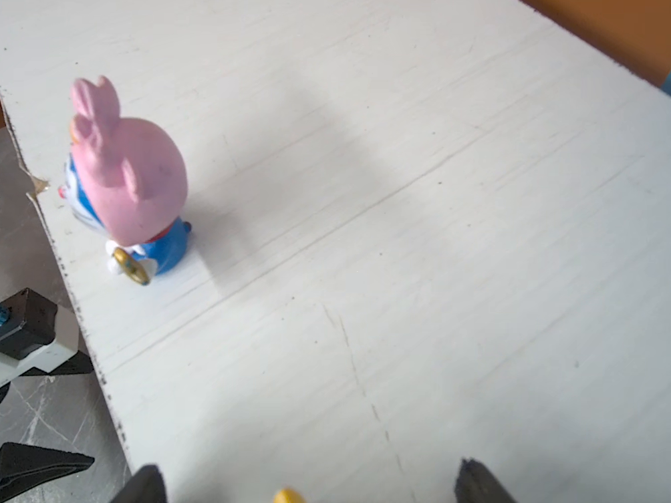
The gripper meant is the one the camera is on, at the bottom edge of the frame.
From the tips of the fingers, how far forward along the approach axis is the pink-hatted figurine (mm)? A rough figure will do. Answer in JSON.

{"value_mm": 27}

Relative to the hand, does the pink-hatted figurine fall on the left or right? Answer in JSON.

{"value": "left"}

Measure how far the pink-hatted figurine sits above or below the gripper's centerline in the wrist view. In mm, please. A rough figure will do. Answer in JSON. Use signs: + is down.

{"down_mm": -57}

